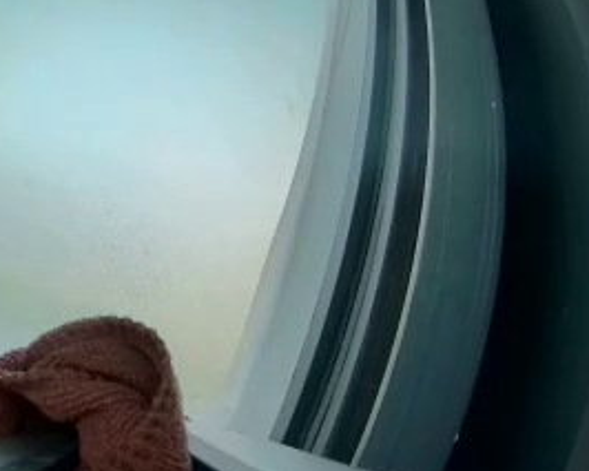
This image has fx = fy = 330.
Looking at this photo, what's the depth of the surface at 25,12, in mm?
The range from the camera to the surface at 25,12 is 139 mm.
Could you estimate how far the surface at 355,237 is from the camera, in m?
In camera coordinates, the surface at 355,237 has a depth of 0.125 m.
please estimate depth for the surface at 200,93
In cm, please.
The surface at 200,93 is at a depth of 17.1 cm.
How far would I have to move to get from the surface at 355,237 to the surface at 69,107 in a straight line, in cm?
A straight line from the surface at 355,237 to the surface at 69,107 would be 15.0 cm long.
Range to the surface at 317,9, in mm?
From the viewpoint of this photo, the surface at 317,9 is 211 mm away.
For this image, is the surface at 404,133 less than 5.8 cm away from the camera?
No.
